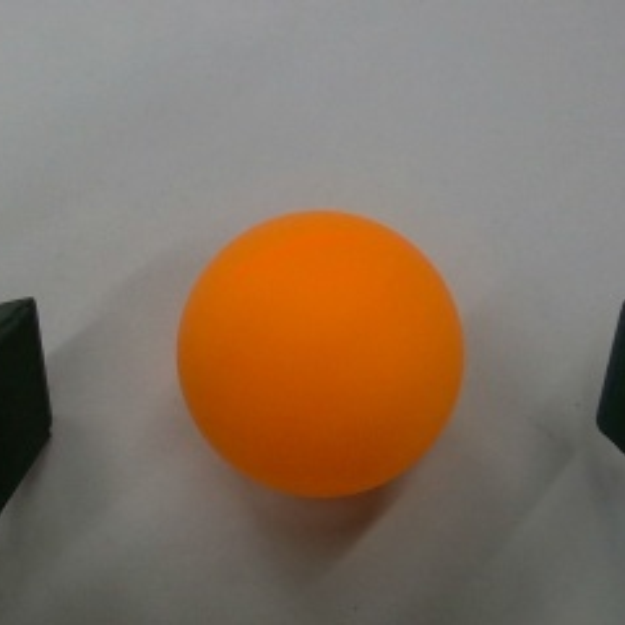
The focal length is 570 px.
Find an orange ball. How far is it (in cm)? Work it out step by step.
Pixel: (287, 386)
Edges: (220, 253), (421, 453)
Size in pixels = sqrt((421 - 220)^2 + (453 - 253)^2) = 284 px
Physical size: about 3.9 cm
Distance from the camera = focal length * physical size / size in pixels = 570 * 3.9 / 284 = 7.8 cm
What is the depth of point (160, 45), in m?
0.14
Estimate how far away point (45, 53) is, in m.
0.13
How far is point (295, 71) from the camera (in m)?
0.13
